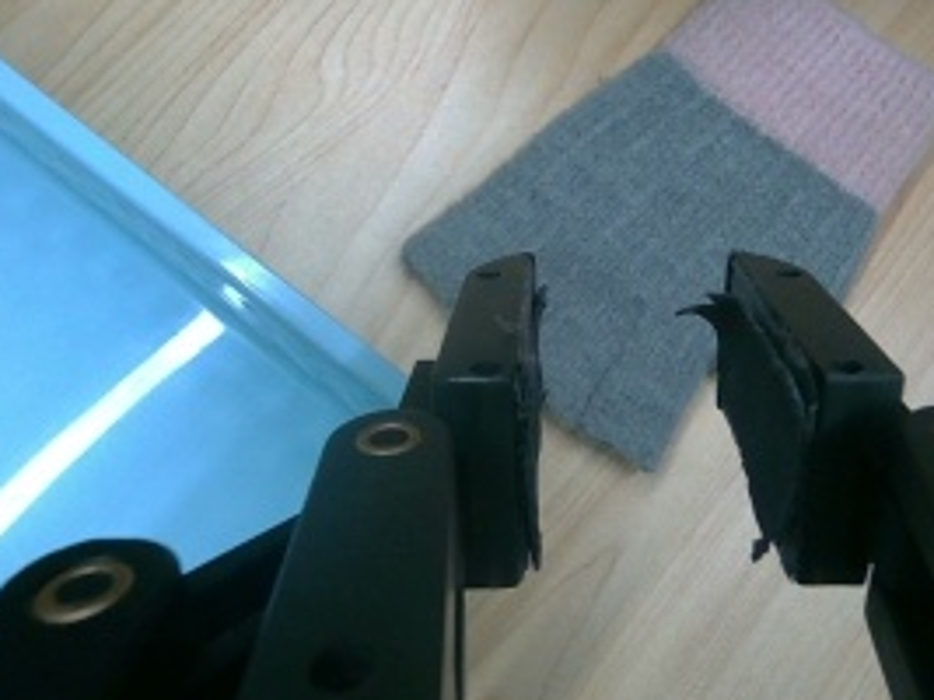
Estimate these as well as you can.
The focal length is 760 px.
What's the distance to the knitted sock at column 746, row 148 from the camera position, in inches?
Roughly 8.8 inches.
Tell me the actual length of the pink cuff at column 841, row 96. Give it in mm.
Roughly 81 millimeters.
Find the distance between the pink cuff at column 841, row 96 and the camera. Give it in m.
Roughly 0.232 meters.
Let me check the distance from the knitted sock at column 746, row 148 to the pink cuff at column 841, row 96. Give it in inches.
Roughly 1.4 inches.
